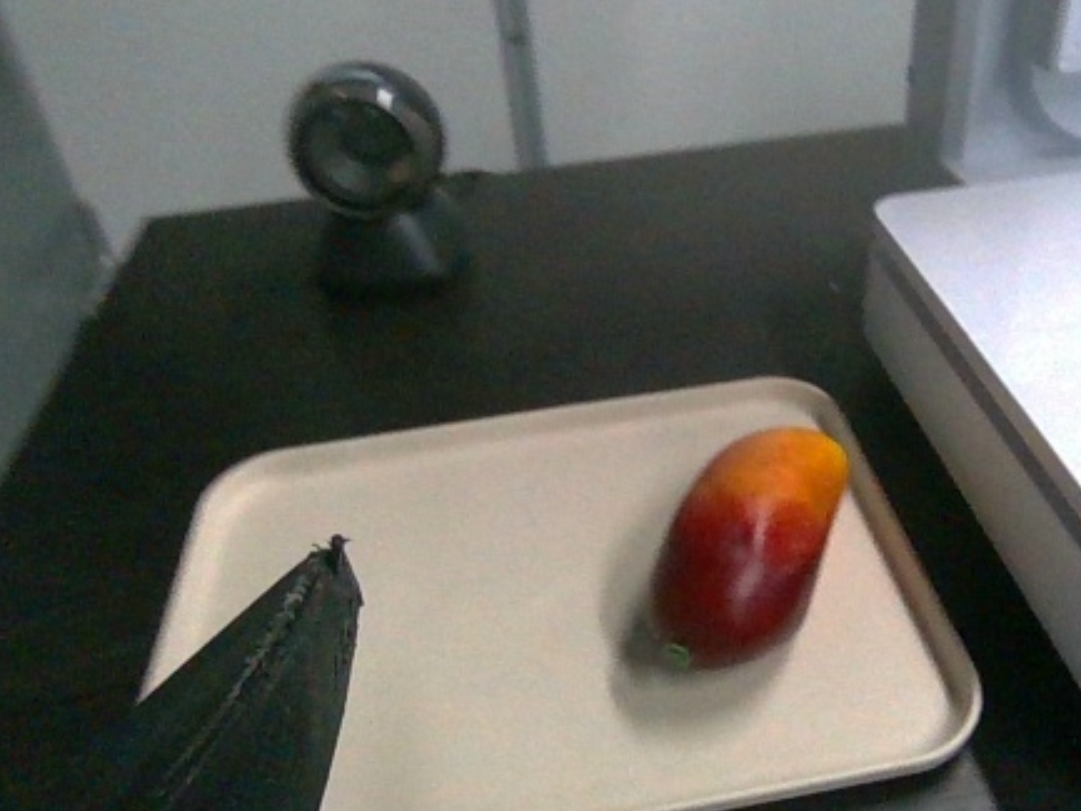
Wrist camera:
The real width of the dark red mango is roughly 56 mm.
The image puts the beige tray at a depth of 395 mm.
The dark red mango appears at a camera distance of 361 mm.
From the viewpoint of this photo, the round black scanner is 589 mm away.
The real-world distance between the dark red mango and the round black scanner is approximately 354 mm.
